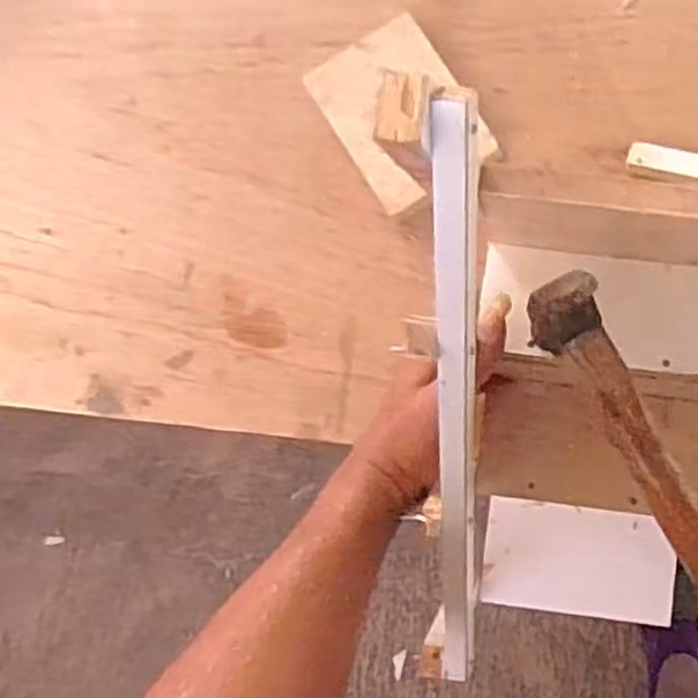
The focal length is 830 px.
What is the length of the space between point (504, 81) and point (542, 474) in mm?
281

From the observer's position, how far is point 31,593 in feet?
4.446

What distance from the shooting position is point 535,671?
1189mm

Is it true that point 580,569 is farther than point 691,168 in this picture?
Yes

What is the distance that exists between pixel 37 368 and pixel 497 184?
37.7 cm

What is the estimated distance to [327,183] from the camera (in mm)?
615

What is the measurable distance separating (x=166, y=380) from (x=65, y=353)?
0.073m

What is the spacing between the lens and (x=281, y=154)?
0.627m

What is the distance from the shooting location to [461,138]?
31.3cm

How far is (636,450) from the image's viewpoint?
390 millimetres

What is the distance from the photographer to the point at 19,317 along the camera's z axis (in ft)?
2.132

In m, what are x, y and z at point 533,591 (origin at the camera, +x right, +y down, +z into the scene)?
(0.144, 0.187, 0.622)

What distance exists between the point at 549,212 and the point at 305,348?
23.6cm

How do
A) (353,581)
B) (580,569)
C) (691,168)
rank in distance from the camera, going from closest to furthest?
1. (353,581)
2. (691,168)
3. (580,569)

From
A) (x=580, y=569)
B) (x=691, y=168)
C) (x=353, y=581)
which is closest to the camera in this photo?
(x=353, y=581)

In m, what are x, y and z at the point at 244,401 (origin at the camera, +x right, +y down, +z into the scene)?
(-0.065, 0.037, 0.602)

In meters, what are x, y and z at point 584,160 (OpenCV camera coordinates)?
(0.169, -0.134, 0.575)

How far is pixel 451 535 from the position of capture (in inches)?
17.22

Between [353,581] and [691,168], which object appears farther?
[691,168]

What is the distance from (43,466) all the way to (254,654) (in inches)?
40.94

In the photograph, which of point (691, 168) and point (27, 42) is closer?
point (691, 168)

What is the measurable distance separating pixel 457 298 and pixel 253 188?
0.309 meters

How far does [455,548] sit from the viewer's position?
44.0 cm
